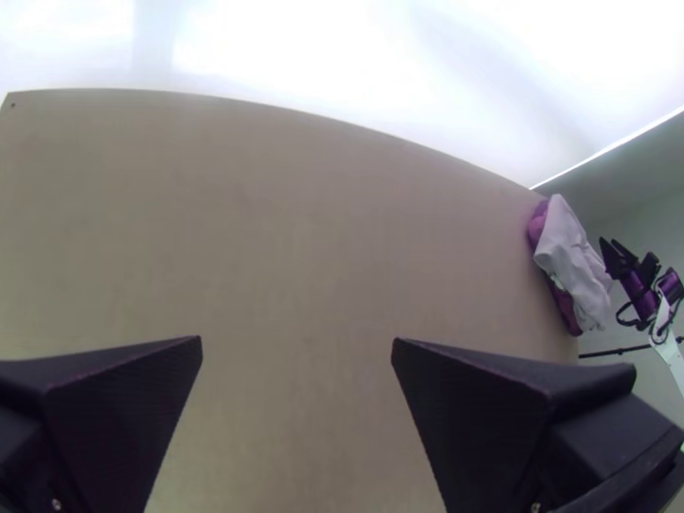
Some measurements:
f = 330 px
(1) dist the point at (408, 103) to the point at (207, 14) in inches?
Solution: 19.2
(2) What distance is the point at (155, 346) from the camera at in inches?
Solution: 3.0
(3) Judging by depth only, is the point at (408, 103) nearer to the viewer than the point at (523, 306)? Reply YES or NO.
Solution: NO
(4) i need the depth for the point at (207, 14)
(in inches)
Solution: 16.5
(5) Okay, the point at (513, 338) versus the point at (210, 367): which one's closer to the camera?
Solution: point at (210, 367)
(6) Q: distance between the point at (155, 346) and the point at (523, 306) in inches?
Solution: 25.9
